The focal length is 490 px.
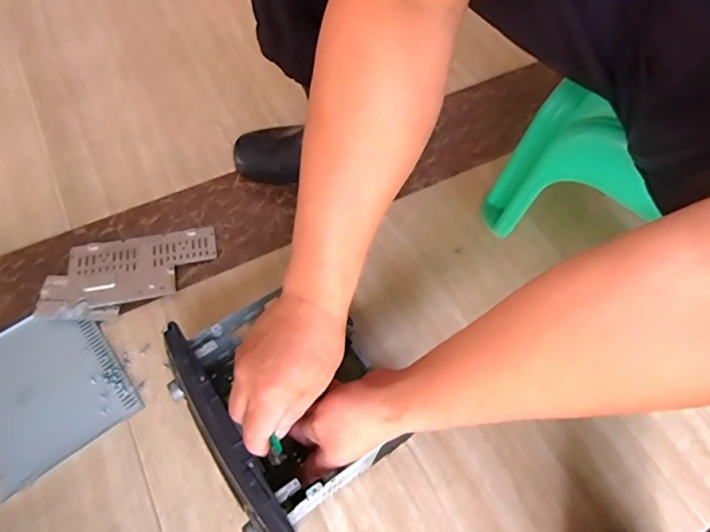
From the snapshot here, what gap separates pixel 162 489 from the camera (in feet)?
1.62

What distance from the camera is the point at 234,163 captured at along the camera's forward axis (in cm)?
70.0

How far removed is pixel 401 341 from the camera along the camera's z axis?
22.85 inches

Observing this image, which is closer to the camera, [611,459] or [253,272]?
[611,459]

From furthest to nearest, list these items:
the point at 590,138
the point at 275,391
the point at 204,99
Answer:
the point at 204,99 > the point at 590,138 > the point at 275,391

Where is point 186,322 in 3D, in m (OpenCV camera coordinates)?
(-0.203, 0.067, 0.587)

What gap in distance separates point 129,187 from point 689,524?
2.550 ft

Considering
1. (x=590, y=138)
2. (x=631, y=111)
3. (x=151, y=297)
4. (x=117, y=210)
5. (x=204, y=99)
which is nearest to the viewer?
(x=631, y=111)

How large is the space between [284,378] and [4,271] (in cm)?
47.7

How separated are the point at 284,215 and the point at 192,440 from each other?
308 millimetres

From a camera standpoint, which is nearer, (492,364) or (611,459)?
(492,364)

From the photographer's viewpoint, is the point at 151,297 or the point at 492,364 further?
the point at 151,297

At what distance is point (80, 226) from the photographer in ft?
2.12

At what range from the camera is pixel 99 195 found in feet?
2.22

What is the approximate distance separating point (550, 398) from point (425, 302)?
0.32m

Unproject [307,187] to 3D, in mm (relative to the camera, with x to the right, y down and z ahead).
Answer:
(-34, -57, 355)

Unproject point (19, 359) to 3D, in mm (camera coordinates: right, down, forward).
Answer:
(-382, 106, 554)

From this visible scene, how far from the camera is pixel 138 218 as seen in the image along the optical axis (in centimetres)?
65.9

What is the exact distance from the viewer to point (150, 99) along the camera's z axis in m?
0.79

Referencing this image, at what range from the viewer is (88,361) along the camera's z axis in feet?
1.82

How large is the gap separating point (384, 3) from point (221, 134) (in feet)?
1.65

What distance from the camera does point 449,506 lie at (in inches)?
19.60

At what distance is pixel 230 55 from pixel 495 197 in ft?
1.69
